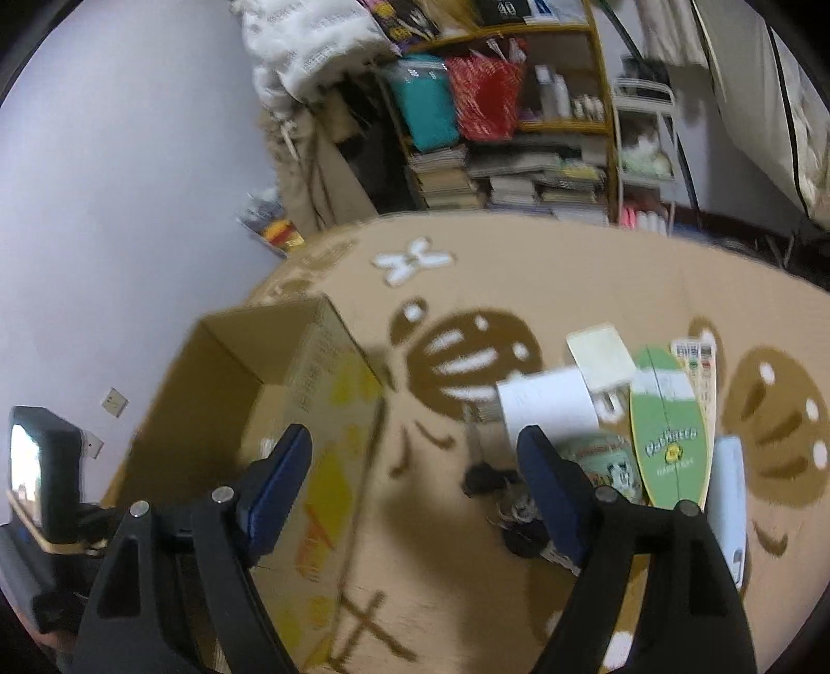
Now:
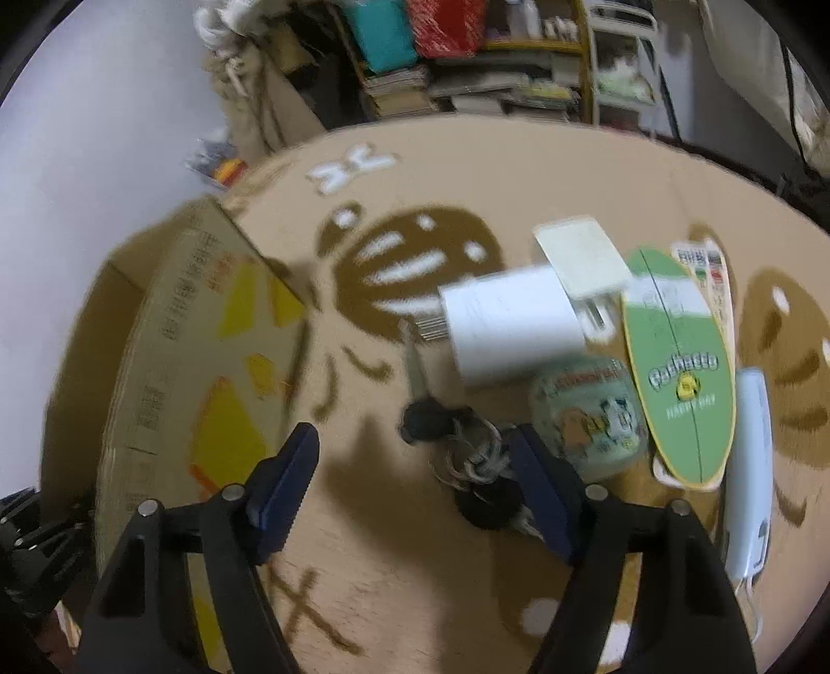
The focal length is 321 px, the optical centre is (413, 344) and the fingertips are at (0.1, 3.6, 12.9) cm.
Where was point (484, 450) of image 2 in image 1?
[525, 499]
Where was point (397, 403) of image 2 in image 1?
[459, 467]
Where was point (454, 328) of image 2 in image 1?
[506, 413]
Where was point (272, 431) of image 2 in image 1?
[356, 484]
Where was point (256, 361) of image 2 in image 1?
[351, 429]
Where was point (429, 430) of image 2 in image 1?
[483, 485]
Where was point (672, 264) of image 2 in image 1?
[670, 359]
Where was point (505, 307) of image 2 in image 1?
[543, 398]
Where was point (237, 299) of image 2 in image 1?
[343, 381]
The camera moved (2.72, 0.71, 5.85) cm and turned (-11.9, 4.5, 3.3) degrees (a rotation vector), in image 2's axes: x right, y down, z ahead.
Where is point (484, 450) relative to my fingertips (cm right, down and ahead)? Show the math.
In image 1: (525, 499)
Lens distortion: too large to triangulate
Estimated depth ≈ 13.4 cm
Right of the camera ≈ 3.2 cm
Down from the camera ≈ 4.7 cm
Offset = (right, down, depth) − fingertips = (3.2, 4.7, 13.4) − (0.1, 3.6, 12.9) = (3.1, 1.1, 0.5) cm
Would the fingertips close on that exact spot? maybe
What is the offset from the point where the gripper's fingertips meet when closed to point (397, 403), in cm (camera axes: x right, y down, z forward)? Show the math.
In image 1: (459, 467)
Lens distortion: too large to triangulate
Estimated depth ≈ 16.7 cm
Right of the camera = (x − centre x) × depth ÷ focal length = (397 − 413) × 16.7 ÷ 321 = -0.8 cm
Down from the camera = (y − centre y) × depth ÷ focal length = (403 − 344) × 16.7 ÷ 321 = 3.1 cm
Offset = (right, down, depth) − fingertips = (-0.8, 3.1, 16.7) − (0.1, 3.6, 12.9) = (-0.9, -0.5, 3.8) cm
Would the fingertips close on that exact spot? no
